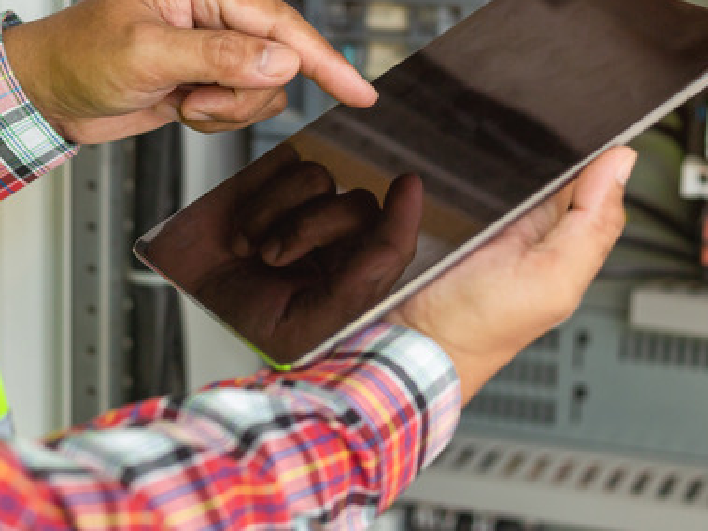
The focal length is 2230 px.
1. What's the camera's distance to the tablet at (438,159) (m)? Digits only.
0.865
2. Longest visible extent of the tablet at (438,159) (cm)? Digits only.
22.5
